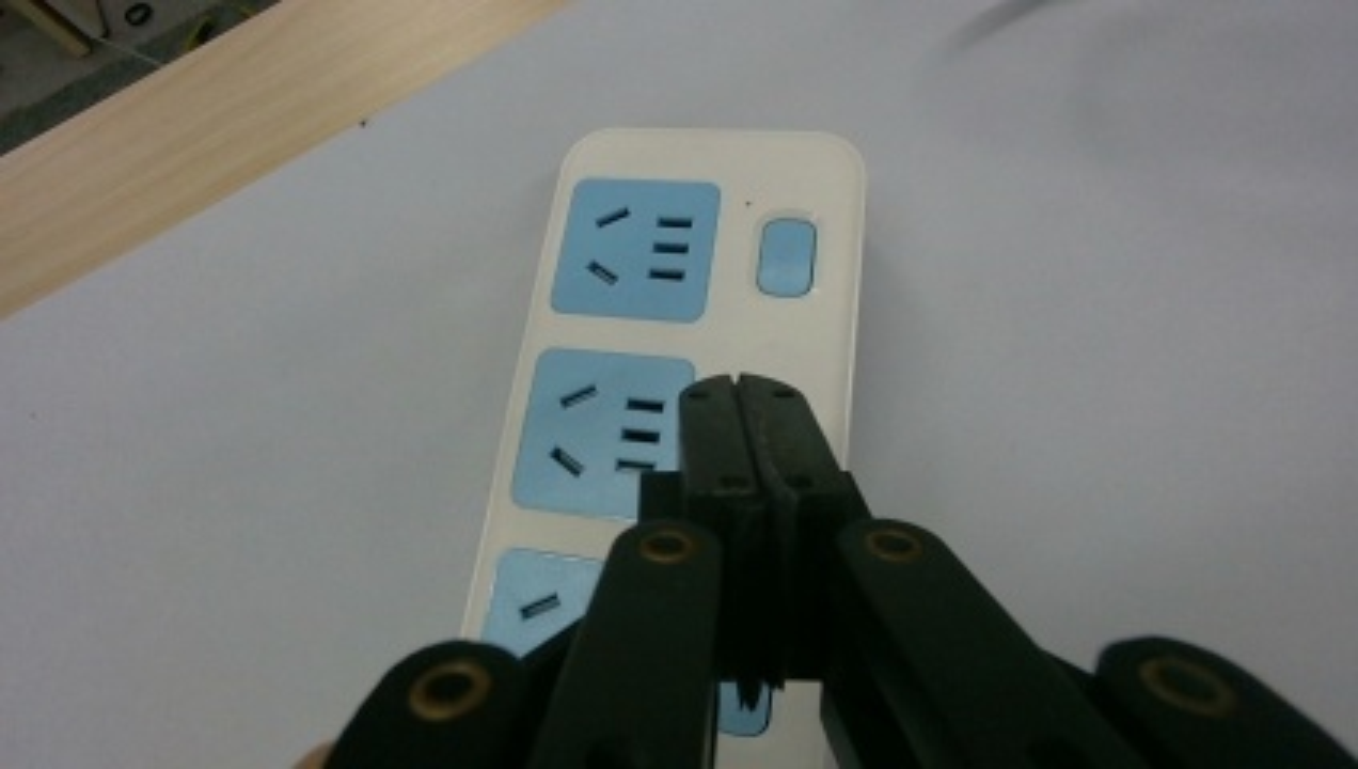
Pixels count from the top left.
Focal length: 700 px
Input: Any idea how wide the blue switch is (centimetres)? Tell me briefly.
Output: Just about 1.2 cm.
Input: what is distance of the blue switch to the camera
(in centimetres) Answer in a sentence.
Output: That's 14.9 cm.
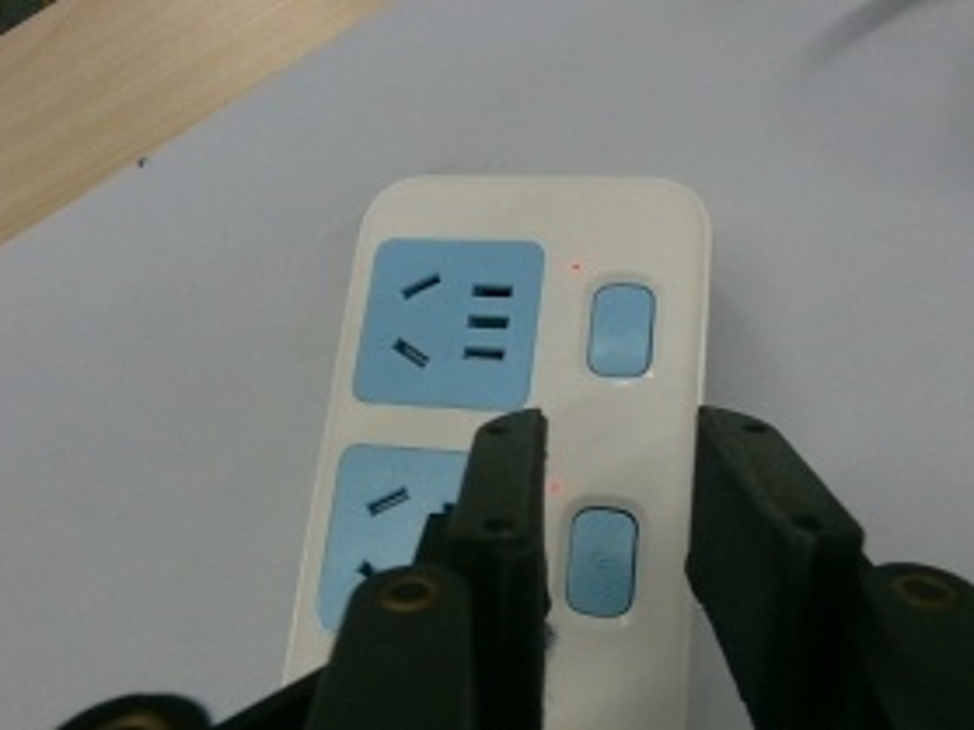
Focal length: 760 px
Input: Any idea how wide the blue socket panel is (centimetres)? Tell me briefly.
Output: Just about 3.4 cm.
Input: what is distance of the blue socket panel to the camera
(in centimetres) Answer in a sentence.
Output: That's 14.6 cm.
